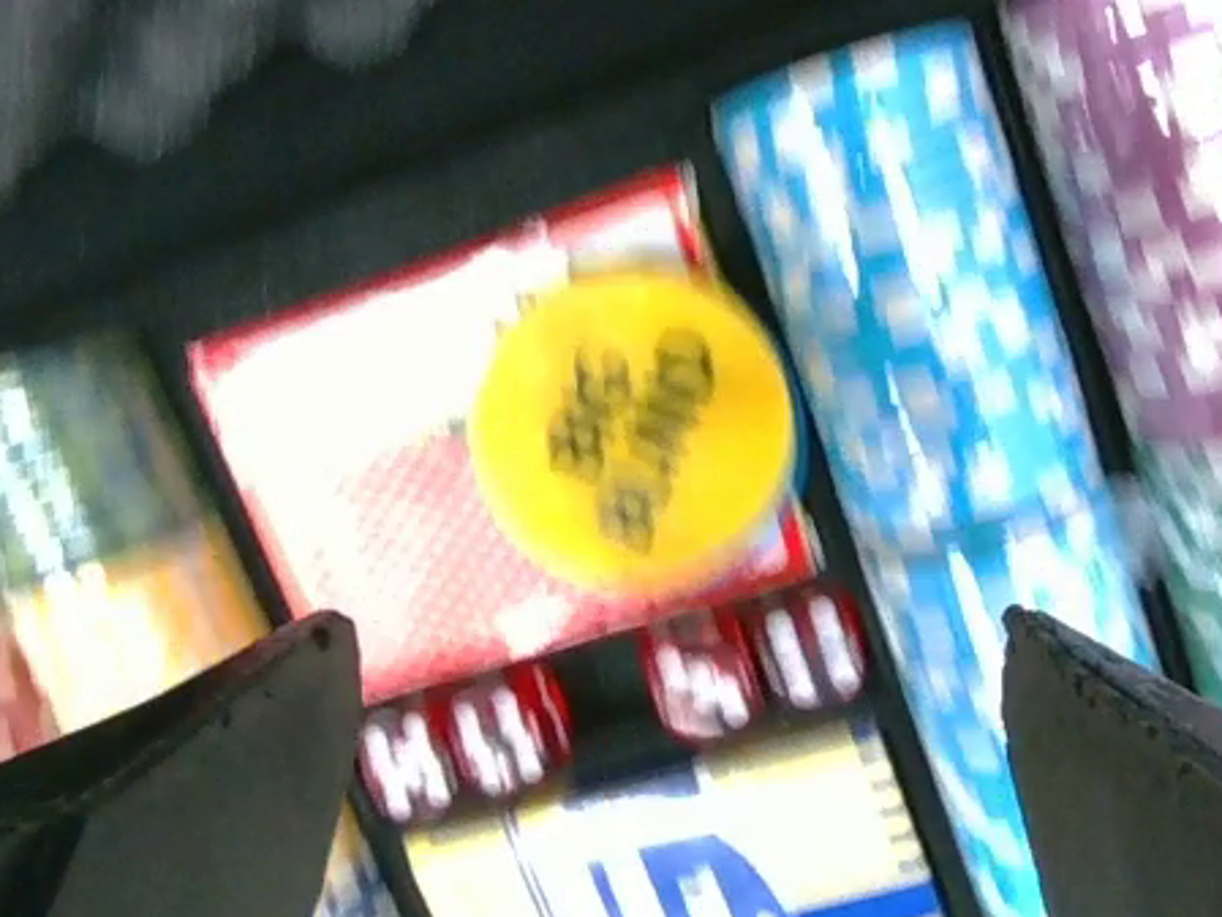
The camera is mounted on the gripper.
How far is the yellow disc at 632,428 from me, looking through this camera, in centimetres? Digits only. 18.0
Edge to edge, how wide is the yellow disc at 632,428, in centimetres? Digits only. 5.1
